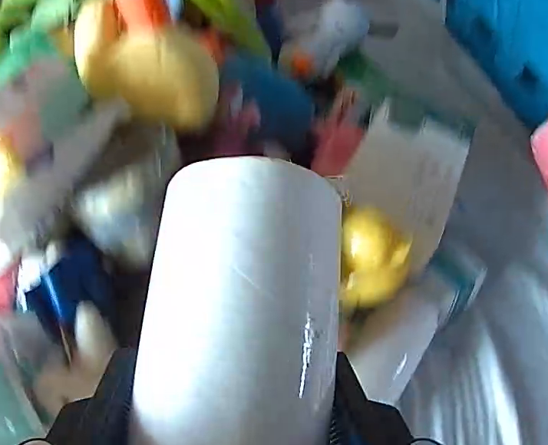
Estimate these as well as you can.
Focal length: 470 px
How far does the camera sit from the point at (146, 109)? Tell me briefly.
Approximately 266 millimeters.
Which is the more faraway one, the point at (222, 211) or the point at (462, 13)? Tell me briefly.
The point at (462, 13) lies farther out.
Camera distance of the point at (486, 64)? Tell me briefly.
I'd say 535 millimeters.
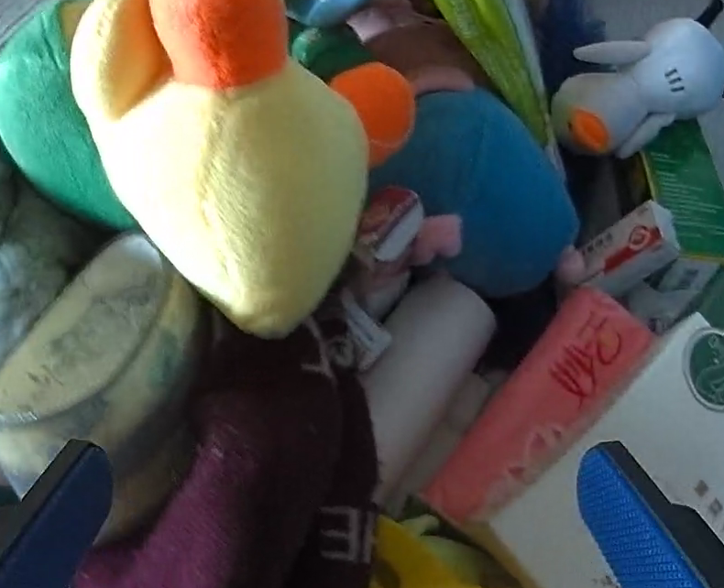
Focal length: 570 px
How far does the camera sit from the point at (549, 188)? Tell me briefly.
Approximately 244 millimeters.
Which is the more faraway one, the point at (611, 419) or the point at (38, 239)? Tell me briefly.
The point at (38, 239) lies farther out.
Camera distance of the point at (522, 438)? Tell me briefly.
I'd say 200 millimeters.
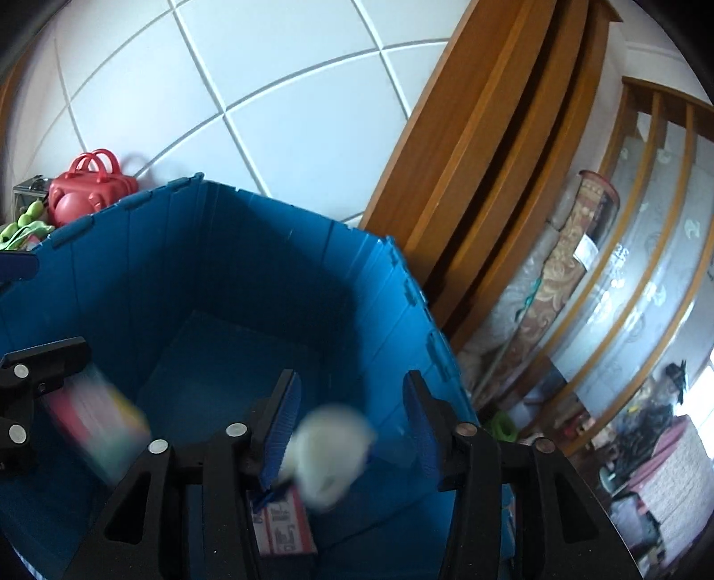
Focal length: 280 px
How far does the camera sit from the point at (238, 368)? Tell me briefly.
Approximately 487 millimeters.
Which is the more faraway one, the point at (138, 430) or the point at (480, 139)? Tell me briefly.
The point at (480, 139) lies farther out.
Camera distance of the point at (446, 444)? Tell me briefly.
I'd say 72 millimeters.
